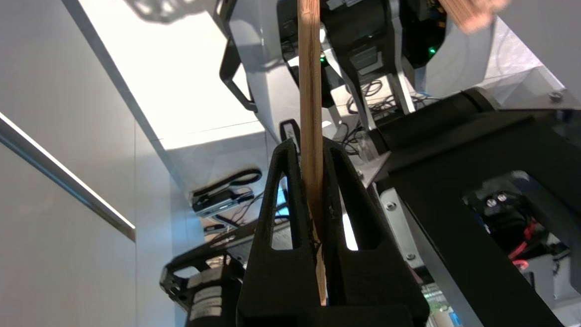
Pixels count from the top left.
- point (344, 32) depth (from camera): 626 millimeters.
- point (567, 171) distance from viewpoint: 268 millimeters.
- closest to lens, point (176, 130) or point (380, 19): Point (380, 19).
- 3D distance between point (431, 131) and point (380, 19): 317 millimeters.
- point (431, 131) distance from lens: 403 millimeters.
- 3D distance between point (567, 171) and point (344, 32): 459 millimeters.
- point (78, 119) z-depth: 567 millimeters.
